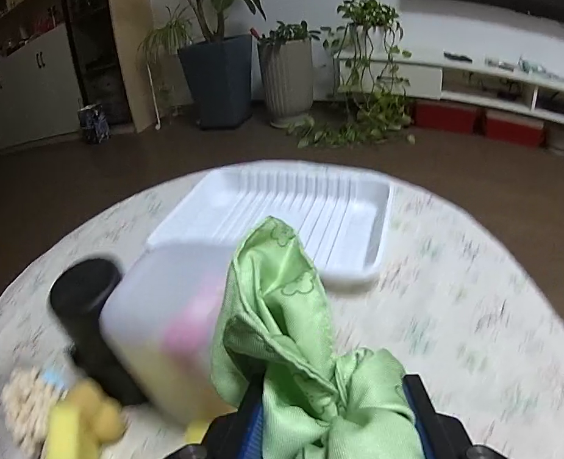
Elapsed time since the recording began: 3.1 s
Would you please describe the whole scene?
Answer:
A gripper holds a crumpled green cloth above a round, pale table with a white ribbed tray, a translucent container and a black cylindrical object on it. Behind the table, potted plants stand on a dark floor near a low white cabinet with red boxes beneath it.
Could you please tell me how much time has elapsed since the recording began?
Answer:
3.1 s
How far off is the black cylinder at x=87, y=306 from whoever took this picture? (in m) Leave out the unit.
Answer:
0.23
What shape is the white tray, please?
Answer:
Rectangular with rounded corners
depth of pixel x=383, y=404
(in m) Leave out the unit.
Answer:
0.09
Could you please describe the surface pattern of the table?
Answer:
The table has a pale surface scattered with small, faint coloured flecks.
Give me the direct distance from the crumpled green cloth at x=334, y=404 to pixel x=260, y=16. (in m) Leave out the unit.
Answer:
2.25
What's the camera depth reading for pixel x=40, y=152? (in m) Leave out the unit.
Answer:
2.72
